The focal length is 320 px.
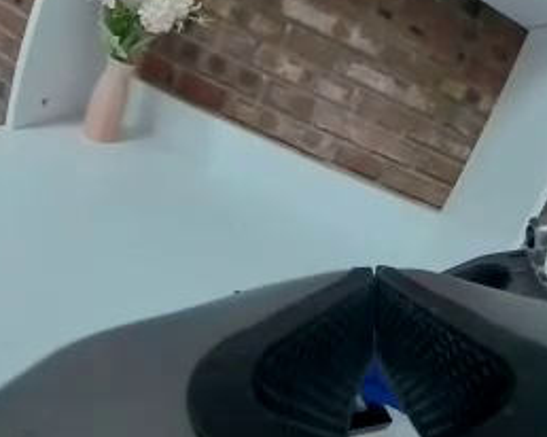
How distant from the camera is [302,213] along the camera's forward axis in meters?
0.59

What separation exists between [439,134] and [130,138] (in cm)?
60.3

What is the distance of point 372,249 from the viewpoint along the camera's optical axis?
571 mm

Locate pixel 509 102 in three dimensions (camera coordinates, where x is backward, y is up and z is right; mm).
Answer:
(-434, 182, 408)

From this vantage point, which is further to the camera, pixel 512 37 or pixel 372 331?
pixel 512 37

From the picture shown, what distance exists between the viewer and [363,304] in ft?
0.36

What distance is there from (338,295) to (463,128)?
2.130 ft

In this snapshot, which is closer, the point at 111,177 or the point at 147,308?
the point at 147,308

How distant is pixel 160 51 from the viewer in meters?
0.62

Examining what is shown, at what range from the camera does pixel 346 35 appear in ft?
1.78

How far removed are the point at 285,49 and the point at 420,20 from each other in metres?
0.29

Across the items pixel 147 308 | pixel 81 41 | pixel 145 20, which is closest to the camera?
pixel 147 308

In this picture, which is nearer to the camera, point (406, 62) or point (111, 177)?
point (111, 177)

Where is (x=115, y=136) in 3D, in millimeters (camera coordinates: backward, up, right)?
(-518, 117, -260)

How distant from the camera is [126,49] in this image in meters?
0.43

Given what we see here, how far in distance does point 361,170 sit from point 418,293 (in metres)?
0.60

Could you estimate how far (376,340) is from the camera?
11.7cm

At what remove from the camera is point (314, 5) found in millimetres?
528

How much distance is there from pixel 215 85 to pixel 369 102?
1.055 ft

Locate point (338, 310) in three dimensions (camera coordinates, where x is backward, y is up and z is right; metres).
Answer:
(-0.100, -0.028, 0.018)

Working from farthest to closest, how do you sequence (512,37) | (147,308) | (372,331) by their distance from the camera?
(512,37) → (147,308) → (372,331)

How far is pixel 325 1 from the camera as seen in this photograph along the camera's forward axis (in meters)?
0.52

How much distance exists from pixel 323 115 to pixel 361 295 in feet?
1.87
